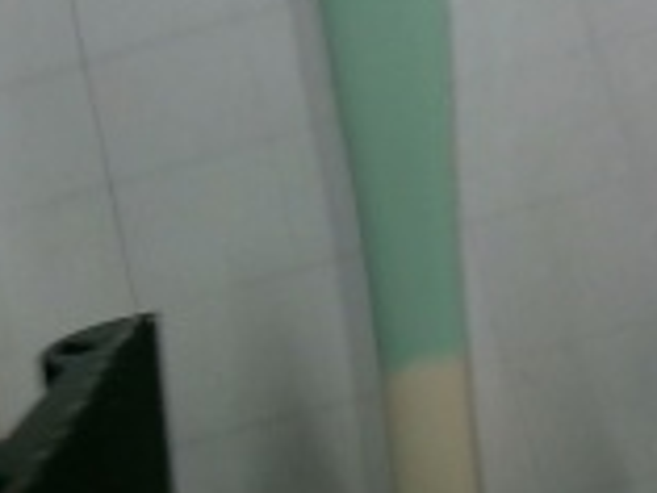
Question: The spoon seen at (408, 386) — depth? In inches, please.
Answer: 4.8 in

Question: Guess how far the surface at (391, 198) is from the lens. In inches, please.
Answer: 5.1 in

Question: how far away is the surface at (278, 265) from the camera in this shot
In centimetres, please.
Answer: 13.0 cm

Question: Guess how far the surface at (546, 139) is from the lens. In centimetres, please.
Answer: 12.8 cm

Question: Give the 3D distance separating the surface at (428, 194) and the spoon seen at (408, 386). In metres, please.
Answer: 0.027 m

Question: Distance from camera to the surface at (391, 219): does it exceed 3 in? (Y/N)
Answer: Y

